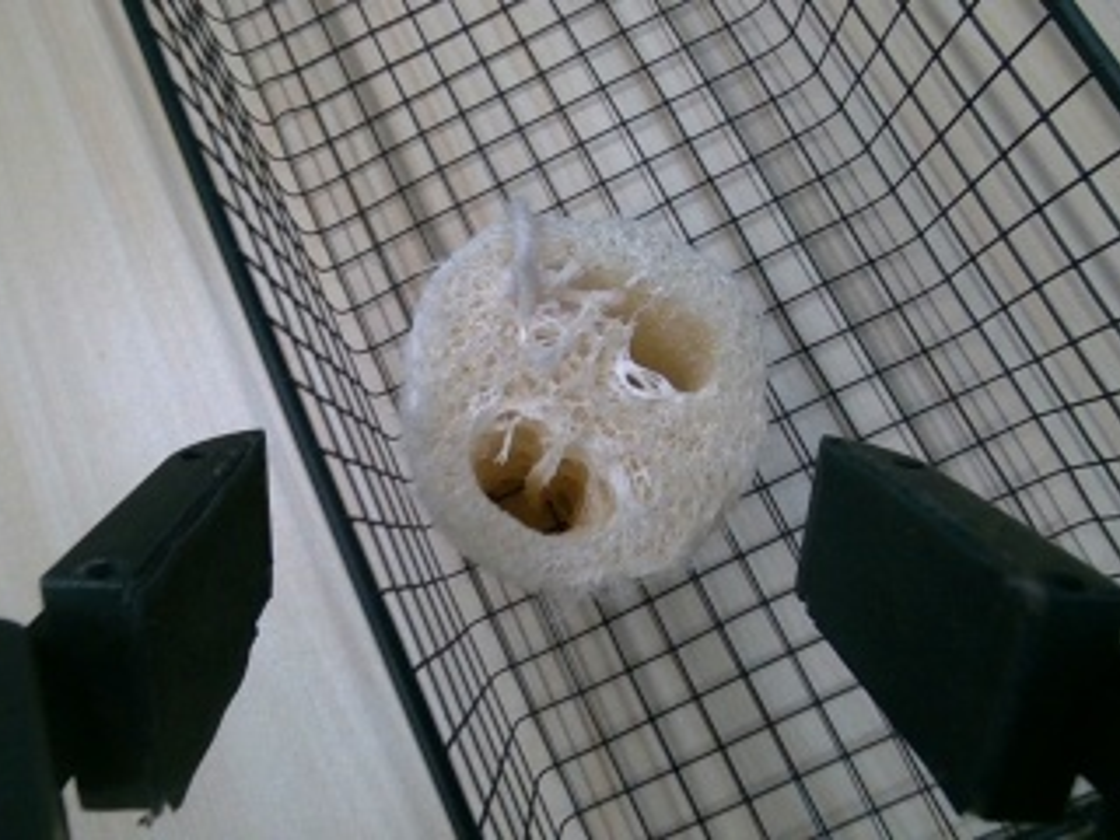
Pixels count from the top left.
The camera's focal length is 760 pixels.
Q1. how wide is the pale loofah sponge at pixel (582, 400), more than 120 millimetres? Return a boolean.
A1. False

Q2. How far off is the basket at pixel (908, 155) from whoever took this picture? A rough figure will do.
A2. 182 millimetres.

